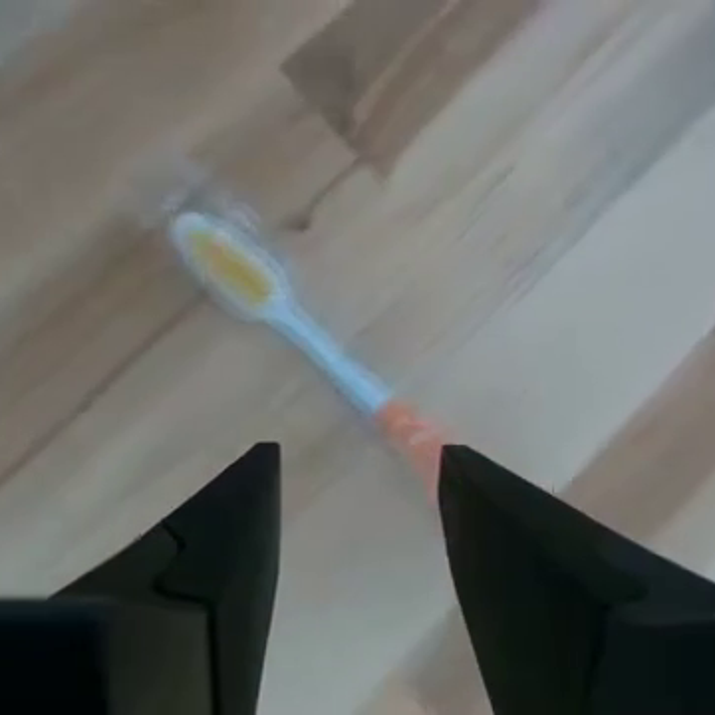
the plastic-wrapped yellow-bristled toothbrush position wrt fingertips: 28 mm to the left, 21 mm up, 63 mm forward
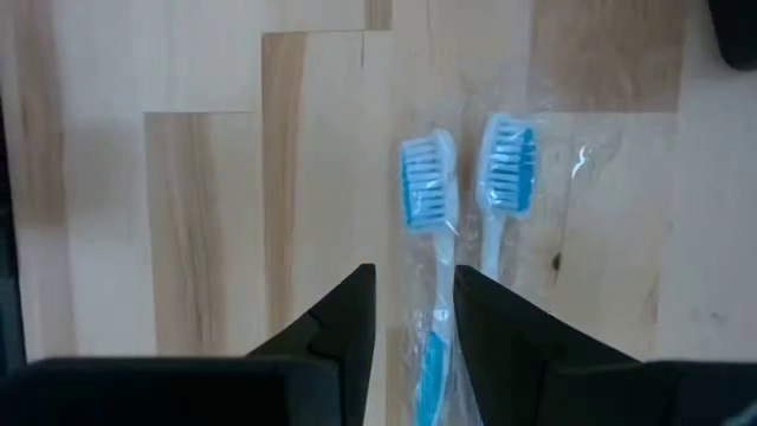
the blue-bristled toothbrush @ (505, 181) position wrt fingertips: 26 mm to the right, 25 mm up, 12 mm forward
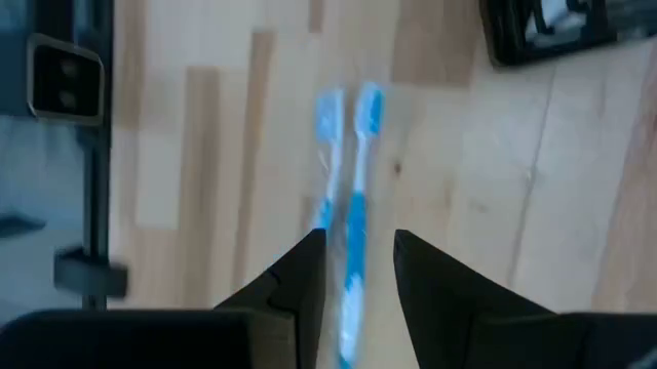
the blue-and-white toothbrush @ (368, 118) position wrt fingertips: 11 mm to the right, 25 mm up, 92 mm forward
